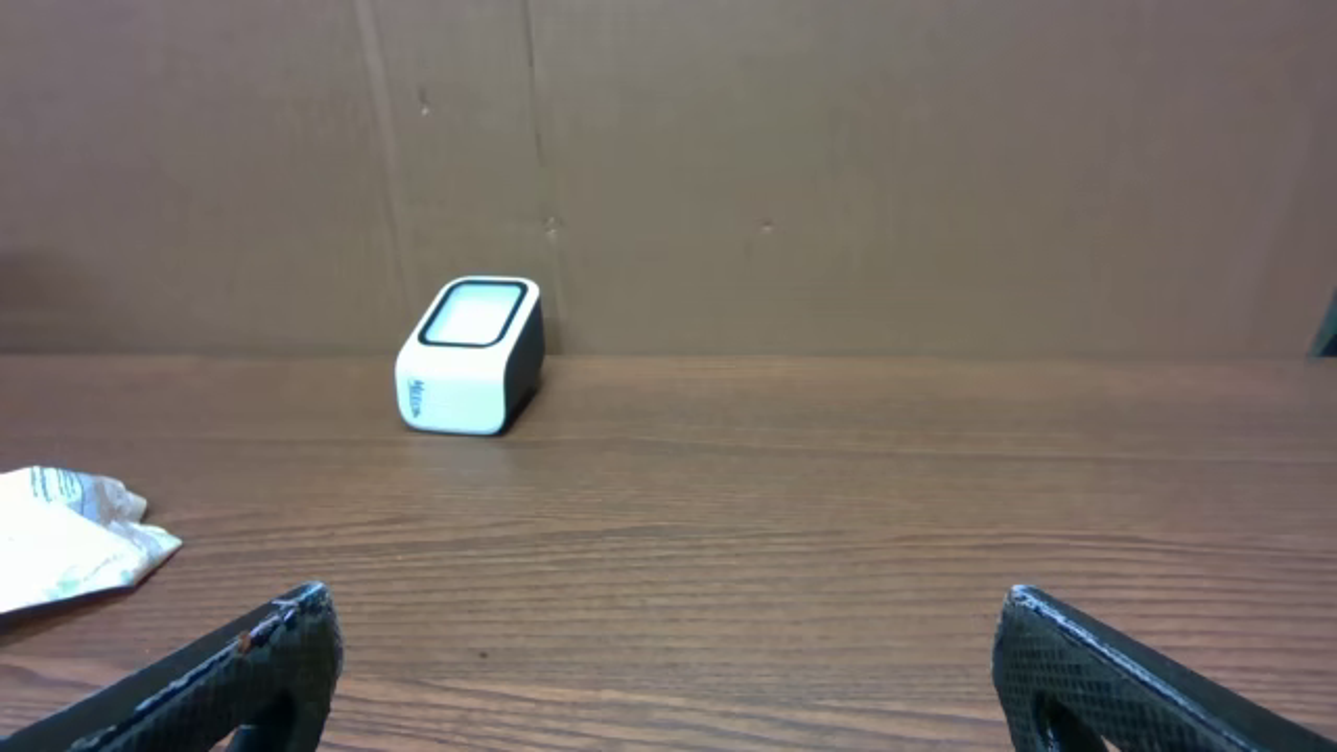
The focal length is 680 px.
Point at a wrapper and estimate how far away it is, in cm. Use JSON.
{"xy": [61, 531], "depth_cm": 36.4}
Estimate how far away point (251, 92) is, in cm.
59.2
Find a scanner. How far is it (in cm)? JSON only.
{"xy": [471, 358], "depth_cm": 50.4}
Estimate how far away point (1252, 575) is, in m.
0.35
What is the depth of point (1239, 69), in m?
0.51
